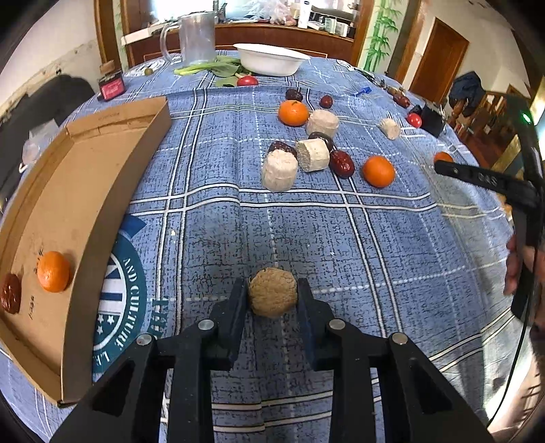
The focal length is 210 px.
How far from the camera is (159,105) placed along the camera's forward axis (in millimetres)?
189

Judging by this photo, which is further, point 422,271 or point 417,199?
point 417,199

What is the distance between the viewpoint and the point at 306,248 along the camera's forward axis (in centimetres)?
14.7

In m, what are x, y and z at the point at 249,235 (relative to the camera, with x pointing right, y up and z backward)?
(-0.016, -0.005, -0.148)

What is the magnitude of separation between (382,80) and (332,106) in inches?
14.13

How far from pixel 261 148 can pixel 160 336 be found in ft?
0.602

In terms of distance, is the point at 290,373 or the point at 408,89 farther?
the point at 408,89

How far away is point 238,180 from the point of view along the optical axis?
0.572 ft

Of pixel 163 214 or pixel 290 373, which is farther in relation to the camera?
pixel 163 214

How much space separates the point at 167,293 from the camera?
120 millimetres

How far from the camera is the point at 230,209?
6.16 inches

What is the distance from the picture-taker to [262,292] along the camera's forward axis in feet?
0.363

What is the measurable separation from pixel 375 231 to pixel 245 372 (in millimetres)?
144

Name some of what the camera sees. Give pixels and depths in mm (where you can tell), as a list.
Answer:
- rough tan cake [272,295]: 110 mm
- red date [10,296]
- cardboard tray [112,191]: 120 mm

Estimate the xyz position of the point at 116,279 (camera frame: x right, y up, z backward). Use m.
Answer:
(-0.113, -0.037, -0.119)

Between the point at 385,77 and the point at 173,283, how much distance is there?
29.81 inches

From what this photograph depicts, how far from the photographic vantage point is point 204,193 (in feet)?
0.530

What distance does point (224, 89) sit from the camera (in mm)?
253
